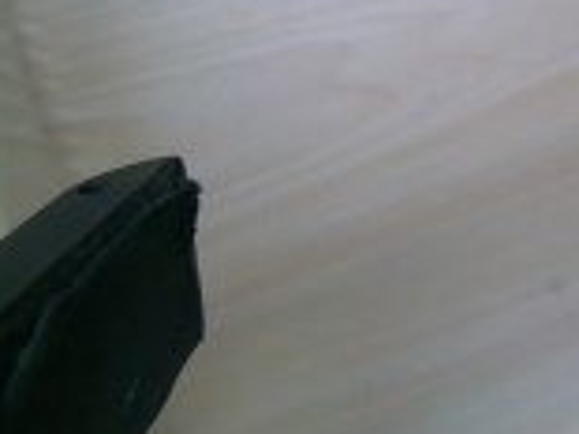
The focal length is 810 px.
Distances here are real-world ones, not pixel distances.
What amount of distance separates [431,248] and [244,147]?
7.3 cm

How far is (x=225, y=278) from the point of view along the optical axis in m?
0.28

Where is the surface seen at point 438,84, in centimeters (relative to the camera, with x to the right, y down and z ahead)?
(5.2, -4.7, 28.1)

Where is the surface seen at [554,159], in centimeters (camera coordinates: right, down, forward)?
(9.7, -2.1, 28.8)

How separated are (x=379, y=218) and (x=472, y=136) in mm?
45

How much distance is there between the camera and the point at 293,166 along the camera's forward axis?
28.0cm

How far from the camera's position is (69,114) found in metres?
0.27

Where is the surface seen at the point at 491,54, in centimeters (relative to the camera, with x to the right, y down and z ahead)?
(7.2, -5.8, 28.2)

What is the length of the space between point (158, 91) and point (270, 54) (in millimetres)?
38

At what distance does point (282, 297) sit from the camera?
0.28 meters

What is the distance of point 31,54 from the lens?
0.884 feet

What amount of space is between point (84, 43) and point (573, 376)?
0.21 meters

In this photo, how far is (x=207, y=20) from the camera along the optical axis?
0.895ft

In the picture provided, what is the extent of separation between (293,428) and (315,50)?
12.8 centimetres

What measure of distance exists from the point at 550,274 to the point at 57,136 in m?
0.17

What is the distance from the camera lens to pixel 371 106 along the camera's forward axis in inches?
11.02

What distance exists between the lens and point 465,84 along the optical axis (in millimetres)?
282

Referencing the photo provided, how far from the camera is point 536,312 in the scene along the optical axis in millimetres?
292
